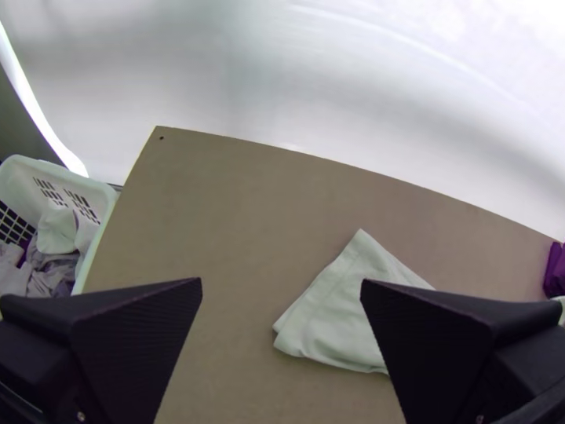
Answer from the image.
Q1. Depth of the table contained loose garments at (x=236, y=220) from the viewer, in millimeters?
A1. The table contained loose garments at (x=236, y=220) is at a depth of 362 millimeters.

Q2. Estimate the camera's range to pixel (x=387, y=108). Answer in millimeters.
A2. The camera is separated from pixel (x=387, y=108) by 382 millimeters.

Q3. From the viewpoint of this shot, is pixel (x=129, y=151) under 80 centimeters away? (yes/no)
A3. Yes.

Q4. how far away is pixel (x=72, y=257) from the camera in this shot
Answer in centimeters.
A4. Pixel (x=72, y=257) lies at roughly 42.6 centimeters from the camera.

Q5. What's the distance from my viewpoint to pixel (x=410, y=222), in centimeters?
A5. The distance from the camera to pixel (x=410, y=222) is 39.8 centimeters.

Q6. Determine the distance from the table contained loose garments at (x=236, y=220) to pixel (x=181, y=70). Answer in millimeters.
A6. The distance of the table contained loose garments at (x=236, y=220) from pixel (x=181, y=70) is about 255 millimeters.

